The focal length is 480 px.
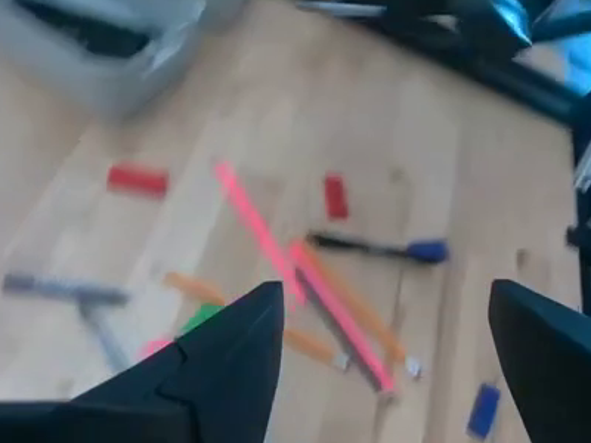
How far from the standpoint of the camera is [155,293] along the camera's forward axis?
40.9 centimetres

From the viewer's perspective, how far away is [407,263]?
1.608 feet

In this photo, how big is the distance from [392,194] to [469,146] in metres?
0.153

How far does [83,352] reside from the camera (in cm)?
37.4

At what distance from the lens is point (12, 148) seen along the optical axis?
0.435 meters

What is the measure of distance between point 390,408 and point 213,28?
455 mm

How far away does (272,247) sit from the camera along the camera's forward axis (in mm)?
457

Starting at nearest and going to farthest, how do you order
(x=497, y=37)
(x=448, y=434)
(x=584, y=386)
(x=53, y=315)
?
(x=584, y=386) → (x=497, y=37) → (x=53, y=315) → (x=448, y=434)

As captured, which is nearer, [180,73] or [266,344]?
[266,344]

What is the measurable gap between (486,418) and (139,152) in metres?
0.410

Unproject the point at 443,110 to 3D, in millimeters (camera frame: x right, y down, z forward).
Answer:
(199, -149, 620)

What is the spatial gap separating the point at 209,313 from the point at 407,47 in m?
0.465

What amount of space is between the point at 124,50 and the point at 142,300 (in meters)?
0.264

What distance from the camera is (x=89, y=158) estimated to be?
1.475ft

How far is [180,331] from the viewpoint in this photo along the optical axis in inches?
15.73

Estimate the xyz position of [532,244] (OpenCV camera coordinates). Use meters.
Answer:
(0.288, 0.028, 0.551)

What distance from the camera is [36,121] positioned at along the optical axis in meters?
0.452

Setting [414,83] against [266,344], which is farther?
[414,83]

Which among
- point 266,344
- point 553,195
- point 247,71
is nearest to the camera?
point 266,344

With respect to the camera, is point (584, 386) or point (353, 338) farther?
point (353, 338)

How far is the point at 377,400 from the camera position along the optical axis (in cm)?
41.4

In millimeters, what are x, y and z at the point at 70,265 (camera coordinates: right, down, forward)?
(-178, 35, 402)

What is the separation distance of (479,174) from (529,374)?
540 millimetres
